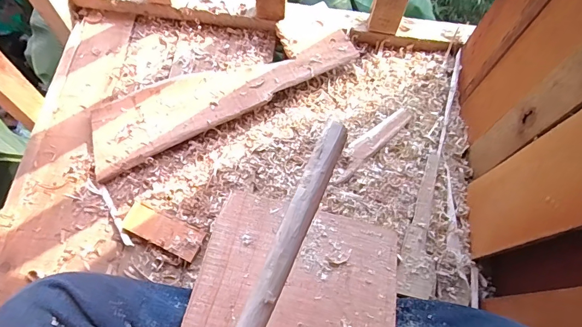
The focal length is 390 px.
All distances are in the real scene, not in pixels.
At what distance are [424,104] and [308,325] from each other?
454mm

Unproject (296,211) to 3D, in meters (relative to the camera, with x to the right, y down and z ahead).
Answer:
(0.003, 0.026, 0.210)

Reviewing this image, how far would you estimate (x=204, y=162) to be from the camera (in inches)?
24.62

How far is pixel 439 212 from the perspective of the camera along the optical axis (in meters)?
0.584

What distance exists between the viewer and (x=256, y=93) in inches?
25.44

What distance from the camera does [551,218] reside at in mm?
411

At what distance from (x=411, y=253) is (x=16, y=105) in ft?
2.089

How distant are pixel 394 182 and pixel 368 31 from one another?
285mm

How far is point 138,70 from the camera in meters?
0.692

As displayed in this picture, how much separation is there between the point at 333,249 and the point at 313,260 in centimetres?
2.6

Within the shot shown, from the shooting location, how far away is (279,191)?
0.610 metres

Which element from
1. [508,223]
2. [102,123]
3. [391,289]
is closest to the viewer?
[391,289]

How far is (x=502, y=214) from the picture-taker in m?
0.502

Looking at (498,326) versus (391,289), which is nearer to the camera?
(498,326)

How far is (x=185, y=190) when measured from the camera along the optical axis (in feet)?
1.995

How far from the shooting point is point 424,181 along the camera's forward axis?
1.981 ft

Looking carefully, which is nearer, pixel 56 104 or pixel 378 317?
pixel 378 317

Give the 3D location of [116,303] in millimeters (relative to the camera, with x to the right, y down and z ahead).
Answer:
(-156, 125, 347)

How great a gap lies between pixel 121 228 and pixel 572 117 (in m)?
0.588

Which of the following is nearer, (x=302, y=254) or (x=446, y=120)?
(x=302, y=254)

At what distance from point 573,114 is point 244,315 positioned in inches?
15.59

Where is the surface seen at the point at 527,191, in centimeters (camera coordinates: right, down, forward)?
(27.7, 3.2, 45.7)

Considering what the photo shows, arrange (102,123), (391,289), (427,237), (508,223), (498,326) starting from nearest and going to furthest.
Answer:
(498,326) → (391,289) → (508,223) → (427,237) → (102,123)
